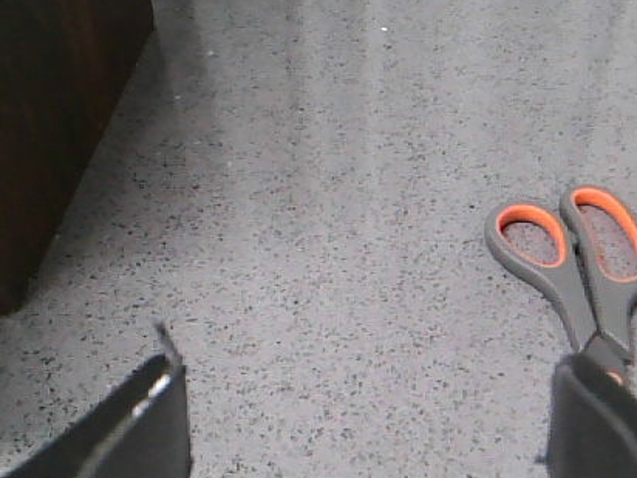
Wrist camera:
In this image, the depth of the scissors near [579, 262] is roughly 356 mm.
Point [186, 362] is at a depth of 333 mm.
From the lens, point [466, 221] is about 383 mm away.
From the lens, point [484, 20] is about 518 mm away.
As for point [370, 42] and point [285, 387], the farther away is point [370, 42].
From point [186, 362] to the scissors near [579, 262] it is 187 mm.
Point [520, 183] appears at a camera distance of 401 mm.
